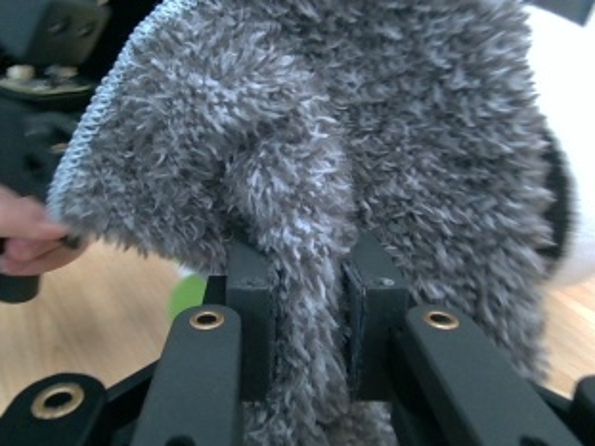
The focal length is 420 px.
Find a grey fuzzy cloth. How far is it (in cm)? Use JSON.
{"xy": [301, 119], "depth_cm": 8.5}
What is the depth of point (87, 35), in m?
0.17
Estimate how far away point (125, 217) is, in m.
0.09
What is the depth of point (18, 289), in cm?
20.5
